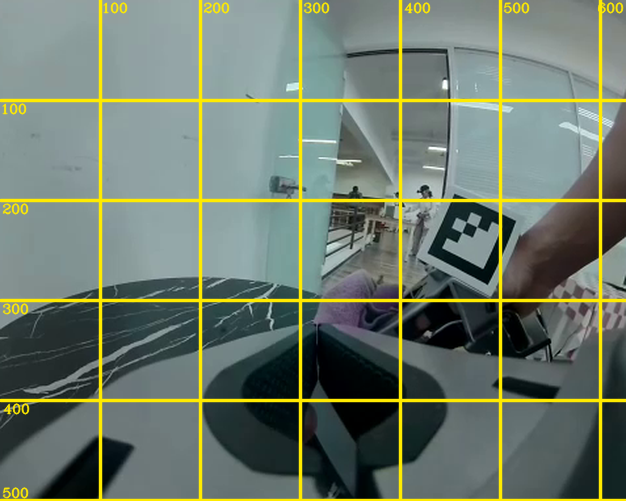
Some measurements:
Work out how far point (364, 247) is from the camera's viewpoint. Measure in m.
3.964 m.
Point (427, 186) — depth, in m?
3.093 m.
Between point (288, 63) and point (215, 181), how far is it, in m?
0.821 m.
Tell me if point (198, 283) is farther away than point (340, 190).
Nope.
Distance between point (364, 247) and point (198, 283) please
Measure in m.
3.733 m.
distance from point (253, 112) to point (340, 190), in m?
3.175 m.
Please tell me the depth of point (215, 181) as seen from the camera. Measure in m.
0.739 m.
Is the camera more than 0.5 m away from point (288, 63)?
Yep.
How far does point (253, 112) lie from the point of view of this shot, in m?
0.785 m.
